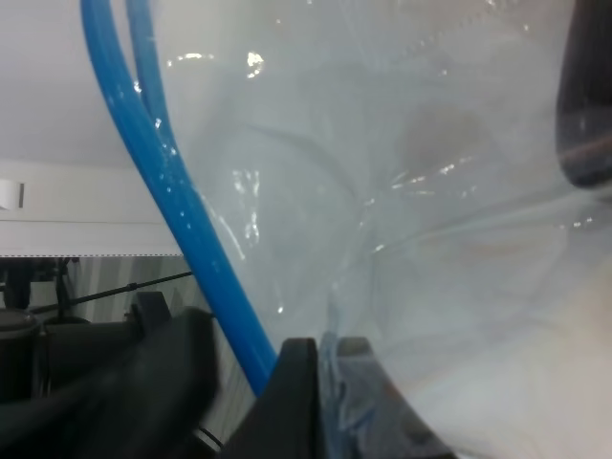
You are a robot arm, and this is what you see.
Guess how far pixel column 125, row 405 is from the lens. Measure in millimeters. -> about 101 mm
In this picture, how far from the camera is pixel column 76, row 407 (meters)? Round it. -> about 0.10 m
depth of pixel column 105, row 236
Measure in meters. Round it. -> about 1.81 m
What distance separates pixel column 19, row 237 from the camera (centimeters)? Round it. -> about 172 cm
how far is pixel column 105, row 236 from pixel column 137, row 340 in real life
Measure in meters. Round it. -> about 1.29 m
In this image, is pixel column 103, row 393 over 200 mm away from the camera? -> no
